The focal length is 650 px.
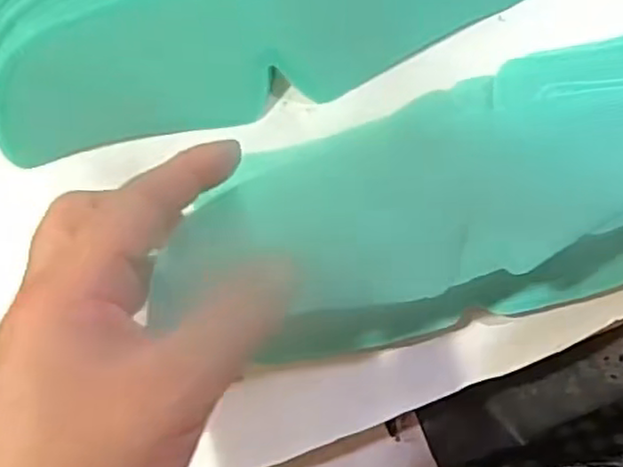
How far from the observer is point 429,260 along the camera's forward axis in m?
0.26

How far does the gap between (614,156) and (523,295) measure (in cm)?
7.3

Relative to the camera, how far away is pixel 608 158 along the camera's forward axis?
0.25 meters

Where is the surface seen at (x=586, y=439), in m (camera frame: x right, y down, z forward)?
(0.185, 0.140, 0.417)

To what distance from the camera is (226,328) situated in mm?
217

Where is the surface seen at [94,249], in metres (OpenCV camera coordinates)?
(-0.063, 0.004, 0.224)

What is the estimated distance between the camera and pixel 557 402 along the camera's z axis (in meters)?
0.29

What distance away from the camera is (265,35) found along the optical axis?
0.982 ft

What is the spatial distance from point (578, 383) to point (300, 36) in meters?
0.21

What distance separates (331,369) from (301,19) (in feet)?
0.51

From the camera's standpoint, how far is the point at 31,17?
302 millimetres

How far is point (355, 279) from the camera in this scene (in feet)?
0.88

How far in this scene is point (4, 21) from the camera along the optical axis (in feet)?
1.01

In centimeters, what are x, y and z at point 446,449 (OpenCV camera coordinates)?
(6.5, 10.2, 30.6)

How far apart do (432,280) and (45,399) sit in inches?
5.33

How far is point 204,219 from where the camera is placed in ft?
0.87
